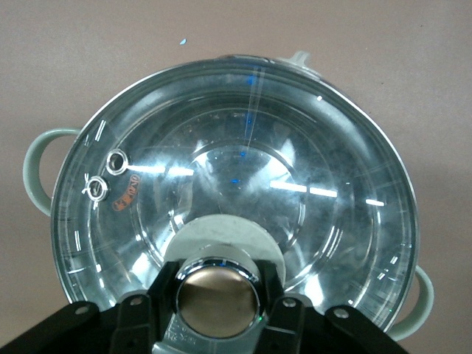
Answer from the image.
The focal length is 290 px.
**Not the length, the width: how wide is the chrome lid knob?
A: 8.0 cm B: 1.7 cm C: 17.3 cm D: 3.7 cm**
D

**what is distance of the loop handle to the camera
A: 20.3 cm B: 58.6 cm C: 28.9 cm D: 41.2 cm**
A

**please estimate depth for the chrome lid knob
A: 7.0 cm B: 3.6 cm C: 13.5 cm**
C

